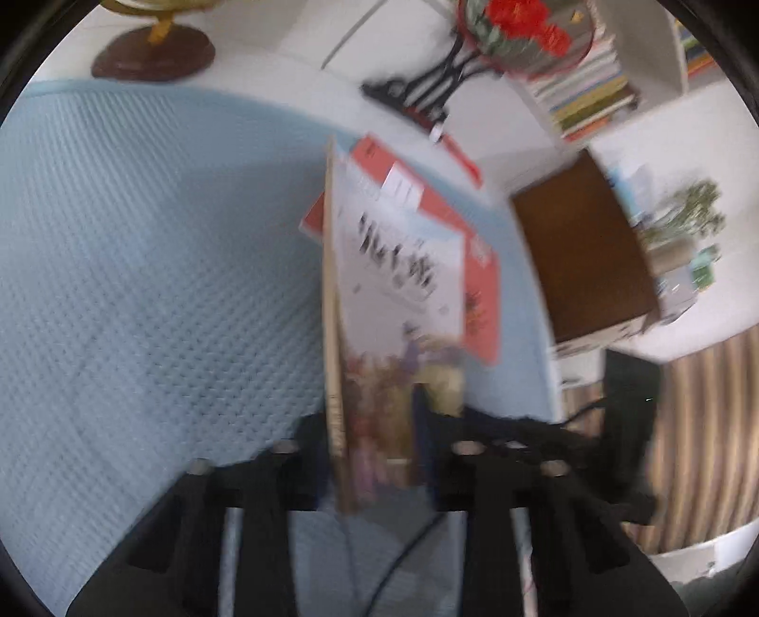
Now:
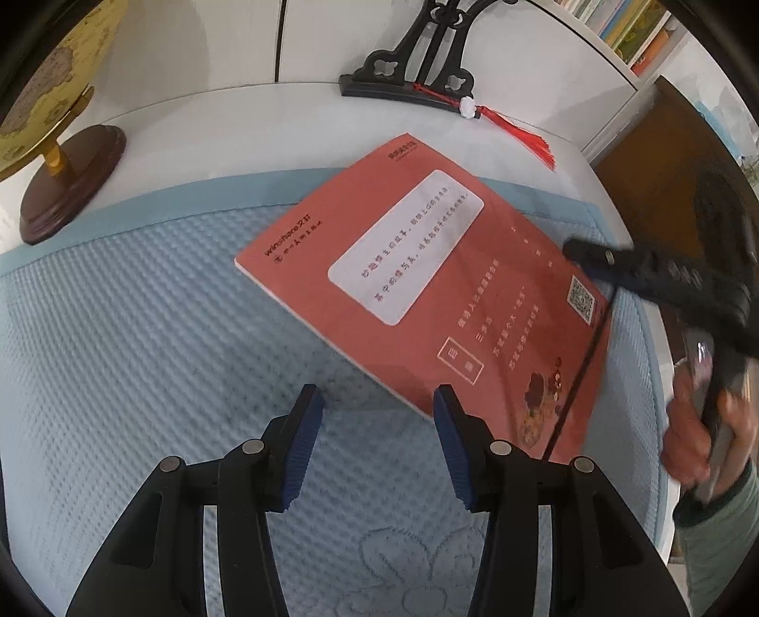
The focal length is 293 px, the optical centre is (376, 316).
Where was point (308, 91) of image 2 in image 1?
[337, 83]
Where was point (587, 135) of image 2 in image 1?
[512, 174]
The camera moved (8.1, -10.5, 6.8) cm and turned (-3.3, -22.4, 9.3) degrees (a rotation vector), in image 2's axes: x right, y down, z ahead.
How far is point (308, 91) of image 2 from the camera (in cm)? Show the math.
Same point in image 1: (337, 83)
Lens distortion: too large to triangulate
Depth ≈ 22.6 cm
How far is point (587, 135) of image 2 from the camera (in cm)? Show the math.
Same point in image 1: (512, 174)
Lens distortion: too large to triangulate
Depth ≈ 30.0 cm
